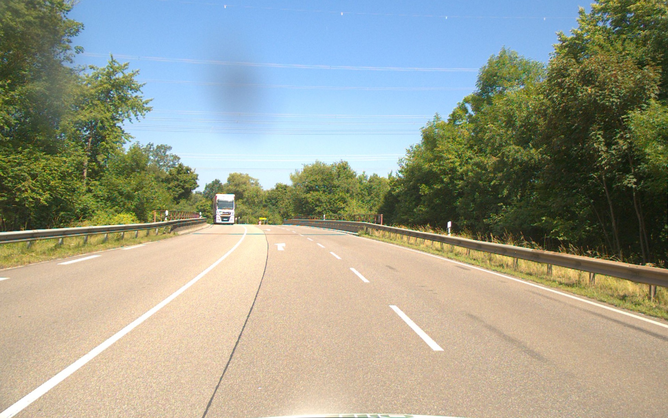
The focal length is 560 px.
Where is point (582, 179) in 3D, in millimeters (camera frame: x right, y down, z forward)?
(9610, -965, 22161)

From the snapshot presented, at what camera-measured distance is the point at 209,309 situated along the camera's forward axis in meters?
8.66

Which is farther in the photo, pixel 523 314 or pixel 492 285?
pixel 492 285

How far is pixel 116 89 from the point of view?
42644 mm

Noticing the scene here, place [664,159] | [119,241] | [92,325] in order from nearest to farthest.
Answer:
[92,325], [664,159], [119,241]

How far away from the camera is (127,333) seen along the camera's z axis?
6851 millimetres

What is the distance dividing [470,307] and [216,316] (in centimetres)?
403

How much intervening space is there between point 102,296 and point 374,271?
682 cm

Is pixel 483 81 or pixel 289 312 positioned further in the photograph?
pixel 483 81

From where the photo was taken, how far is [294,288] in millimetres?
11044

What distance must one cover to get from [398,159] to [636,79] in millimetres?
25142

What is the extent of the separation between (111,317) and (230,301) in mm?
2015

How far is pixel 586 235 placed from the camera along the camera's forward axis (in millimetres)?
22696

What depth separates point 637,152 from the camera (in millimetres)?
15416

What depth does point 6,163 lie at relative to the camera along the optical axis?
2307 centimetres

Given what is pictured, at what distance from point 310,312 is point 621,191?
15.5 m

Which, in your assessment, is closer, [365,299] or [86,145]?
[365,299]

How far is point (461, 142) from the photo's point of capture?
3575cm

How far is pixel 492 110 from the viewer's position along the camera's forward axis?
3361 centimetres

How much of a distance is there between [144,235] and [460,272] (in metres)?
18.6

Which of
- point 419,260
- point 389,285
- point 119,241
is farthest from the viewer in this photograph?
point 119,241

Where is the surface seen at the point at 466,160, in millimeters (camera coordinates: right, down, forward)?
(7607, -2605, 33712)

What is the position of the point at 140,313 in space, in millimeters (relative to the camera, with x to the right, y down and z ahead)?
(-2891, 1494, 8168)
